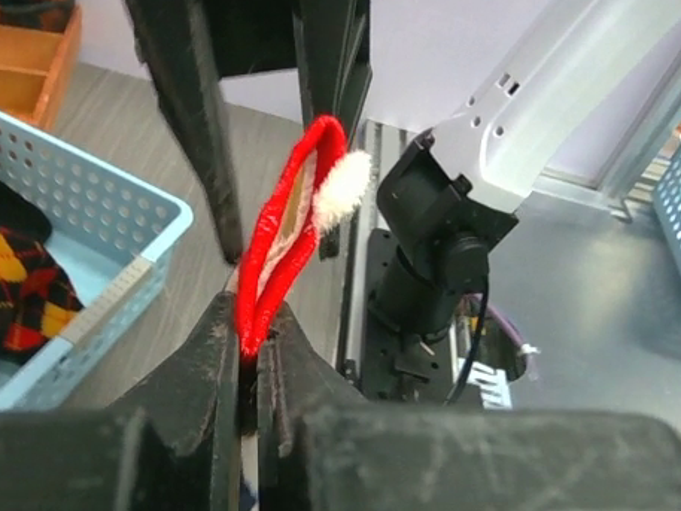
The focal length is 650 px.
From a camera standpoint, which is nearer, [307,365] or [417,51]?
[307,365]

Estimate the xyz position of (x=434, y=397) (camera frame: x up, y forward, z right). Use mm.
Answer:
(-102, 483, 66)

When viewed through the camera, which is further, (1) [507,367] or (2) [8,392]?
(1) [507,367]

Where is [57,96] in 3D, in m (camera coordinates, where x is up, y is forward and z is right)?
(0.160, 0.609, -0.284)

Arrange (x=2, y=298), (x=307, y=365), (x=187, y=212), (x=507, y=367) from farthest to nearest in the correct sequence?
(x=507, y=367) → (x=187, y=212) → (x=2, y=298) → (x=307, y=365)

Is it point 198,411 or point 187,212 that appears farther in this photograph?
point 187,212

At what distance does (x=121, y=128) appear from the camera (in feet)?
2.073

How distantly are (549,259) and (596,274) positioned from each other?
49mm

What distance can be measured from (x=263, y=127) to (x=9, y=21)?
0.289 m

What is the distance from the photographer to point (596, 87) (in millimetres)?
392

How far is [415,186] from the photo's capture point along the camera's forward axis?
0.446m

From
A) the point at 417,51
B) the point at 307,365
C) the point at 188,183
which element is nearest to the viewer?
the point at 307,365

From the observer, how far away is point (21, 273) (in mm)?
384

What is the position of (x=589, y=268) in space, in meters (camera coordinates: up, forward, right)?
(-0.013, 0.675, 0.244)

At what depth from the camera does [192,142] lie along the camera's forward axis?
17.3cm

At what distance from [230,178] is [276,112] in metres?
0.581

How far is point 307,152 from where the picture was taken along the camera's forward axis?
0.147 metres

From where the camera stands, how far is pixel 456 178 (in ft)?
1.374

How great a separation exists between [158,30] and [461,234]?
30.4 cm

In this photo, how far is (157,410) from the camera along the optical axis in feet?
0.260

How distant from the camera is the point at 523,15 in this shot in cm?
68.9

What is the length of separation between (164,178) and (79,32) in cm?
24.3

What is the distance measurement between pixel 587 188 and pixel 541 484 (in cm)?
82.1
